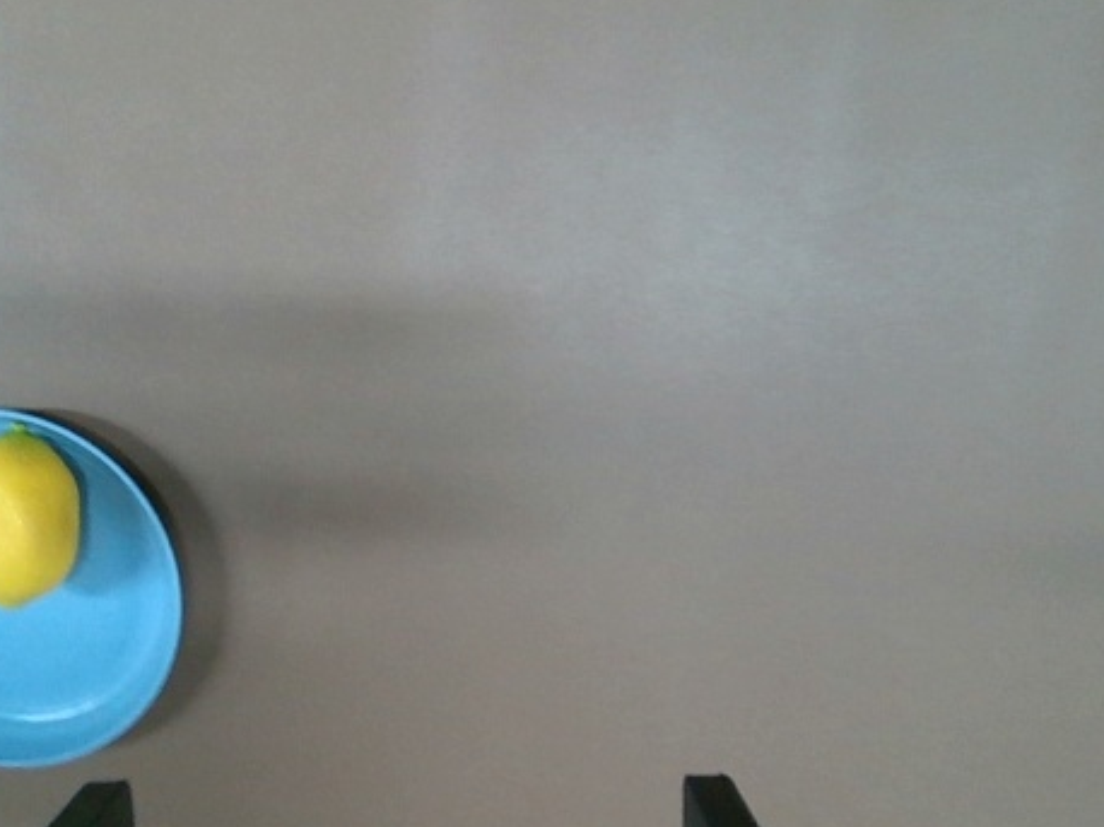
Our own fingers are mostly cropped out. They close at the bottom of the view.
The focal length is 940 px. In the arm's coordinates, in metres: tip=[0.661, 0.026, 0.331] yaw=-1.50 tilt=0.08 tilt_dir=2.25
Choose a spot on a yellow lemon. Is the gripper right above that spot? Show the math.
Yellow lemon: pixel (13, 521)
Going straight down, the gripper lands at: (490, 459)
Offset right in the image ≈ -0.228 m
Offset up in the image ≈ -0.020 m
Image right, in the arm's axes = (cos(yaw), sin(yaw)) = (cos(-1.50), sin(-1.50)) = (0.071, -0.997)
Image up, in the arm's axes = (-sin(yaw), cos(yaw)) = (0.997, 0.071)
Move = offset right × image right + offset up × image up = -0.228 × (0.071, -0.997) + (-0.020) × (0.997, 0.071) = (-0.036, 0.226) m
Target = tip + move = (0.661, 0.026) + (-0.036, 0.226) = (0.625, 0.252) m
Distance to move = √((-0.036)² + 0.226²) = 0.229 m
Lined up (within 0.02 m)? 0.229 ≥ 0.02, so no
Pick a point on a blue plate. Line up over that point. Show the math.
Blue plate: pixel (56, 685)
Going straight down, the gripper lands at: (490, 459)
Offset right in the image ≈ -0.243 m
Offset up in the image ≈ -0.127 m
Image right, in the arm's axes = (cos(yaw), sin(yaw)) = (cos(-1.50), sin(-1.50)) = (0.071, -0.997)
Image up, in the arm's axes = (-sin(yaw), cos(yaw)) = (0.997, 0.071)
Move = offset right × image right + offset up × image up = -0.243 × (0.071, -0.997) + (-0.127) × (0.997, 0.071) = (-0.144, 0.233) m
Target = tip + move = (0.661, 0.026) + (-0.144, 0.233) = (0.517, 0.259) m
Distance to move = √((-0.144)² + 0.233²) = 0.274 m
Lined up before moving (within 0.02 m)? 0.274 ≥ 0.02, so no
